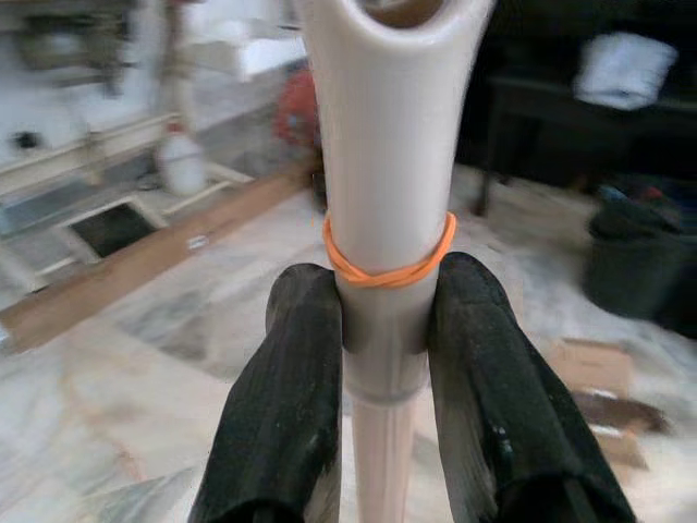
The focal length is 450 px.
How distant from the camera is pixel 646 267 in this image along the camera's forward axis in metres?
0.977

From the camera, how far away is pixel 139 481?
820 mm

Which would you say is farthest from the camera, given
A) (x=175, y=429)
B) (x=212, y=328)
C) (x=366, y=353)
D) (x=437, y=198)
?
(x=212, y=328)

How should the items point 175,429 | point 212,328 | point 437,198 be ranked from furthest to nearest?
point 212,328
point 175,429
point 437,198

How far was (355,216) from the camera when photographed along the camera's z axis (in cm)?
7.2

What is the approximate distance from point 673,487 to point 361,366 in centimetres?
98.7

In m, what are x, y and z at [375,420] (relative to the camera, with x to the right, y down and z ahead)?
(0.006, 0.041, 0.115)

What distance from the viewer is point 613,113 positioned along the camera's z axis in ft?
3.495

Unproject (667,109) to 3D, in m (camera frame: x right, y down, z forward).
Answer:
(0.707, -0.336, 0.997)

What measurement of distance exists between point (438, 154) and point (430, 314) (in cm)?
3.5

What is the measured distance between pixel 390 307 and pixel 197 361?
1020 mm

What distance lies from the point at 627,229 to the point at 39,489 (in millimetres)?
1283

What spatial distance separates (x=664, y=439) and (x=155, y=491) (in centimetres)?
96.8

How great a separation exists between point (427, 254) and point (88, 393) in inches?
42.69

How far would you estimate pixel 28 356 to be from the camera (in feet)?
3.369

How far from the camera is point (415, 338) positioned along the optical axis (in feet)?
0.300

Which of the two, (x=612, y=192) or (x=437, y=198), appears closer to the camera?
(x=437, y=198)

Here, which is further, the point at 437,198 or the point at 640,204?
the point at 640,204

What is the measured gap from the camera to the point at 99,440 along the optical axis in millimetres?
872

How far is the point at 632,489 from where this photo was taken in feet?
2.617

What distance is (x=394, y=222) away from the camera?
71 millimetres

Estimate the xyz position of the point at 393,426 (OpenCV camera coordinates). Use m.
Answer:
(0.011, 0.044, 0.116)

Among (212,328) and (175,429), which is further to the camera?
(212,328)
